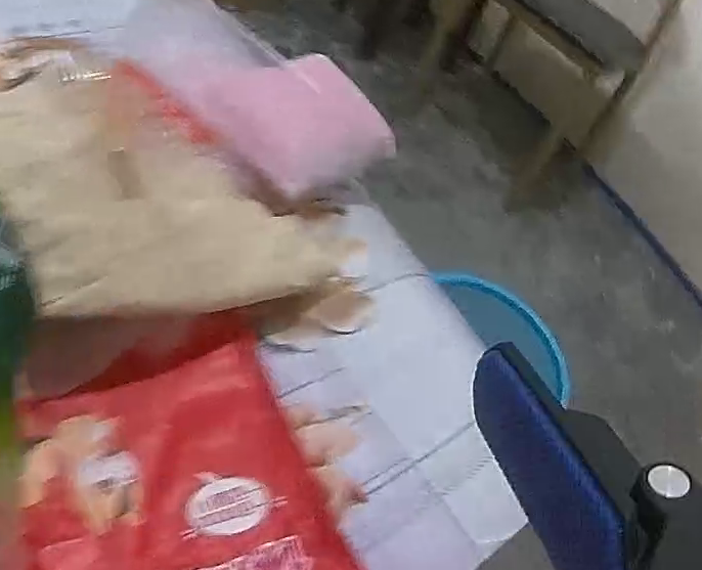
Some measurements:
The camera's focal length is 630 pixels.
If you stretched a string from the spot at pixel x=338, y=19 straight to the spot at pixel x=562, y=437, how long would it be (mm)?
1762 millimeters.
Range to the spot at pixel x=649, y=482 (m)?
0.080 meters.
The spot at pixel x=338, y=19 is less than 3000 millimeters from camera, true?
Yes.
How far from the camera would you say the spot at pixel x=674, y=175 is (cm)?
144.4 centimeters.
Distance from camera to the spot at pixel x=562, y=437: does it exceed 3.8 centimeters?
Yes.
